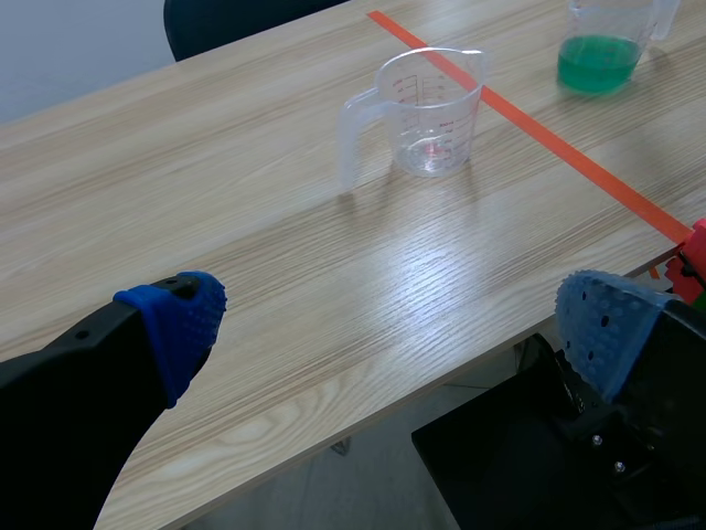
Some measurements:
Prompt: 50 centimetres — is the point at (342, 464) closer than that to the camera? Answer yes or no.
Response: no

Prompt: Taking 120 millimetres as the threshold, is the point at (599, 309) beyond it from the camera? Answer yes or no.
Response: no

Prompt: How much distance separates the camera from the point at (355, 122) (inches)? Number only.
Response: 14.4

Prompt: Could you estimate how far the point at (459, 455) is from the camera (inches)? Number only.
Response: 19.6

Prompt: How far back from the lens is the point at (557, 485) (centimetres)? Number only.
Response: 46.6

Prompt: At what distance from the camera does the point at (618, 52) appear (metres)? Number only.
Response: 0.419

